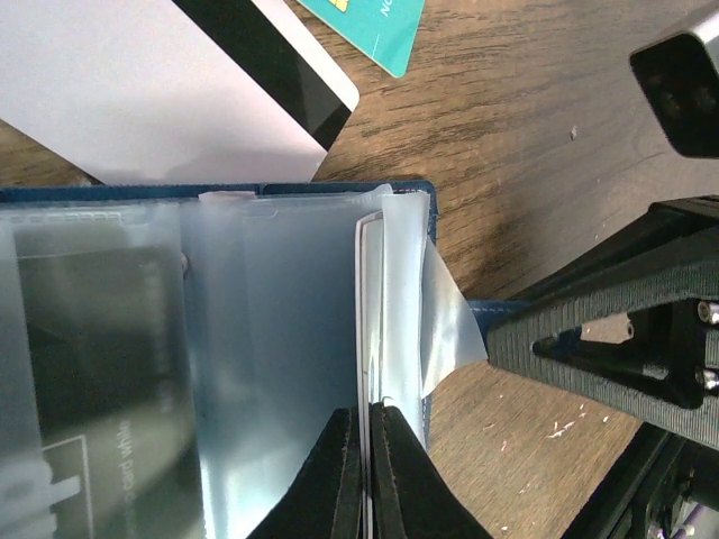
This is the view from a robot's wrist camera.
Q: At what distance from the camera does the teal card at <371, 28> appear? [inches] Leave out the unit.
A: 4.3
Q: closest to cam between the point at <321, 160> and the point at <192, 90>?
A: point at <192, 90>
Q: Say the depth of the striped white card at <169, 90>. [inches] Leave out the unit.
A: 3.3
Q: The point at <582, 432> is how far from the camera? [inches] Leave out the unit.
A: 9.8
